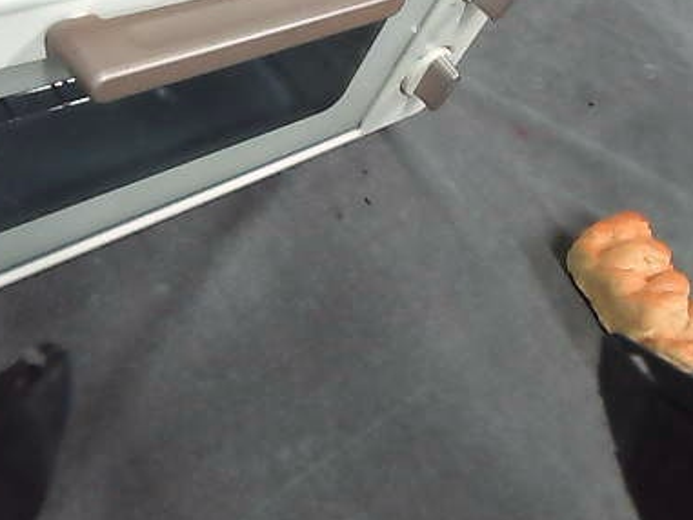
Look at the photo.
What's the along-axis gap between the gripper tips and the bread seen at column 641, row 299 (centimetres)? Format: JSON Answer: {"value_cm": 31.9}
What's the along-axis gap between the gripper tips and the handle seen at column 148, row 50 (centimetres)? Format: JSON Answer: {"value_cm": 14.2}
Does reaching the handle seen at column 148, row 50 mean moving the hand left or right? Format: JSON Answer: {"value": "left"}
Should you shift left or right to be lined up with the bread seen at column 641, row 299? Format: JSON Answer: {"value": "right"}
